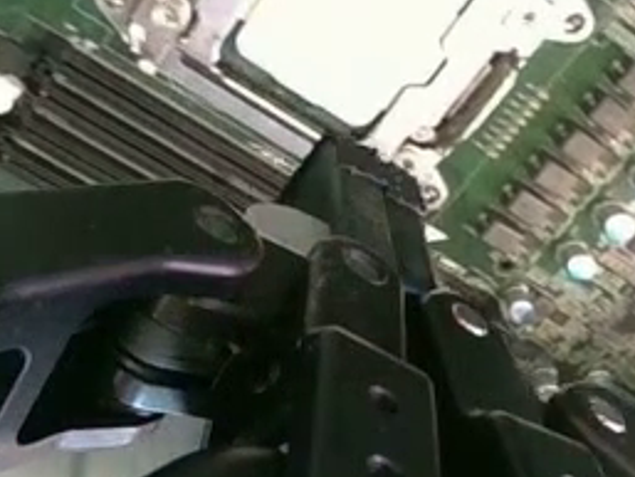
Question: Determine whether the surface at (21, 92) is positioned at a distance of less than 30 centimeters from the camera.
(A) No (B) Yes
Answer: B

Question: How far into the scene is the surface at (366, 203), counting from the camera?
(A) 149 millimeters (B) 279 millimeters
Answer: A

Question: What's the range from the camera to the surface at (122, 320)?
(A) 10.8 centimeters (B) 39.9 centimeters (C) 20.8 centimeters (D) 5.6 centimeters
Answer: A

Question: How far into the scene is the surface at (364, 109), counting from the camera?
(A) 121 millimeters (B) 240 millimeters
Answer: B

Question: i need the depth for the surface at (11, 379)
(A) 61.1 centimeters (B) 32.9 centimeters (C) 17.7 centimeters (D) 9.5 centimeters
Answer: D

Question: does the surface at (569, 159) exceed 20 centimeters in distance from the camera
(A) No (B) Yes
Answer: B

